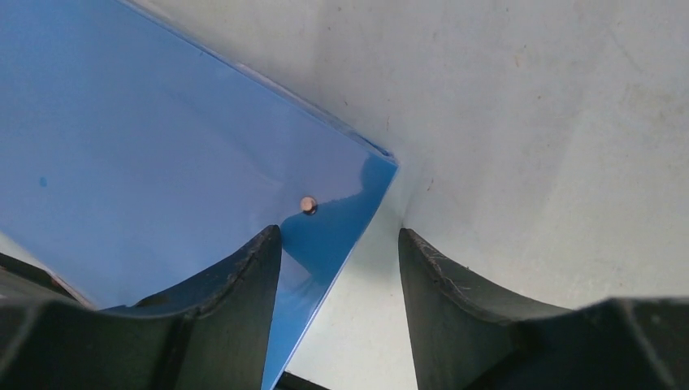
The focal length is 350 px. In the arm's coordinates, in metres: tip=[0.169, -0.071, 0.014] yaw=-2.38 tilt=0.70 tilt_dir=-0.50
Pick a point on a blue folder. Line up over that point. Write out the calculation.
Blue folder: at (166, 154)
Spot straight below the gripper: (345, 234)
Error right in the picture ≈ -0.091 m
Error up in the picture ≈ 0.033 m
Picture right, in the arm's axes = (cos(yaw), sin(yaw)) = (cos(-2.38), sin(-2.38)) = (-0.724, -0.690)
Picture up, in the arm's axes = (-sin(yaw), cos(yaw)) = (0.690, -0.724)
Move = error right × picture right + error up × picture up = -0.091 × (-0.724, -0.690) + 0.033 × (0.690, -0.724) = (0.089, 0.039) m
Goal = tip + move = (0.169, -0.071) + (0.089, 0.039) = (0.258, -0.032) m
Distance to move = √(0.089² + 0.039²) = 0.097 m
Lined up already (within 0.02 m)? 0.097 ≥ 0.02, so no
